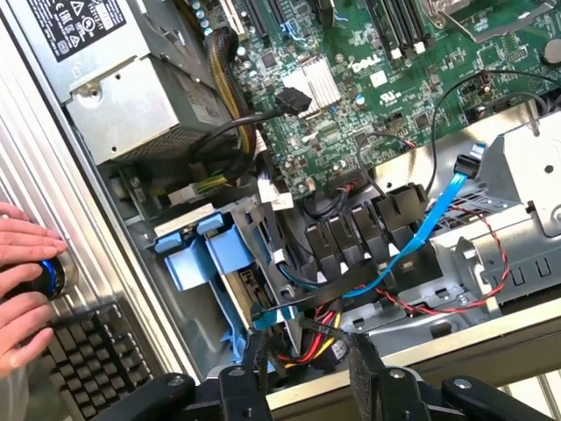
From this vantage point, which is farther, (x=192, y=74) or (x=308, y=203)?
(x=308, y=203)

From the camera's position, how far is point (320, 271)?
286mm

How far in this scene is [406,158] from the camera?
0.352 metres

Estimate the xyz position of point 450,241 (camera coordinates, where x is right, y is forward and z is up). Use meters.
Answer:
(0.133, 0.267, -0.021)

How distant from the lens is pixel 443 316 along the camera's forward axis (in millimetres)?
236

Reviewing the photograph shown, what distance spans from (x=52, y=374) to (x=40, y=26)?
39.6 cm

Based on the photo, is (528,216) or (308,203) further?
(308,203)

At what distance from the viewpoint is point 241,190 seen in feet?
1.094

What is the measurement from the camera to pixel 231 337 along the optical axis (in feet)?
0.882

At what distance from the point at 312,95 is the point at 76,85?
0.652ft

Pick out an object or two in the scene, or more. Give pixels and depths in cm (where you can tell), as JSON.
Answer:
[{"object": "keyboard", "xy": [96, 359], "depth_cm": 40.1}, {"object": "blue cable", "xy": [429, 218]}]

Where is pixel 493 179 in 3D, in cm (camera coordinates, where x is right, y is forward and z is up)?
(17.6, 28.1, 2.9)

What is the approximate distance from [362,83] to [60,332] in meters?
0.435

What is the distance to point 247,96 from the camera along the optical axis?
0.343 metres

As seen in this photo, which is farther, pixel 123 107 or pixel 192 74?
pixel 192 74

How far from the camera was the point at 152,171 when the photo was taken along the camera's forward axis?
0.262 meters

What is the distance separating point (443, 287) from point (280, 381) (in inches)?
5.79

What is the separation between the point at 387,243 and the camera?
0.276 m
